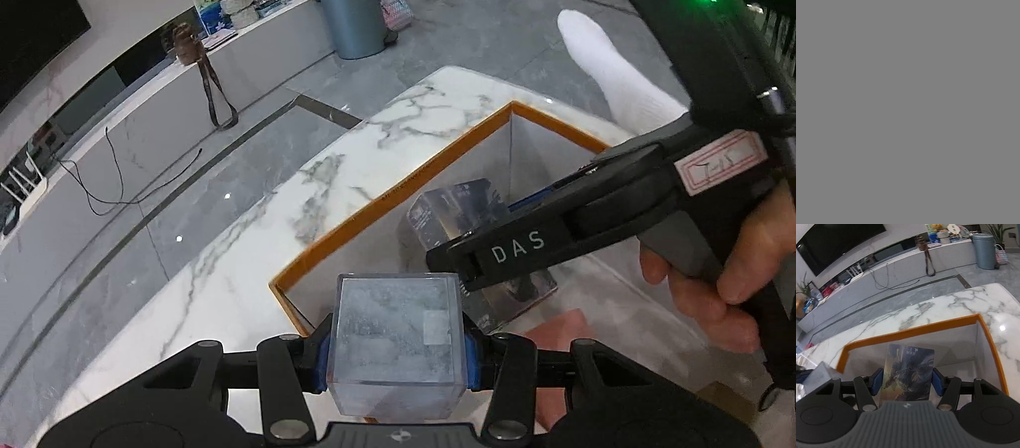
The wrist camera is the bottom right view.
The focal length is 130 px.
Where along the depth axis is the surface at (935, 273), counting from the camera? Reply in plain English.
Around 4.5 feet.
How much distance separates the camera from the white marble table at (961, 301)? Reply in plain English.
That's 1.1 feet.
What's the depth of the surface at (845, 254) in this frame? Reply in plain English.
Maybe 4.4 feet.
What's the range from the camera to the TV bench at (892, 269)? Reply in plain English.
It's roughly 4.4 feet from the lens.
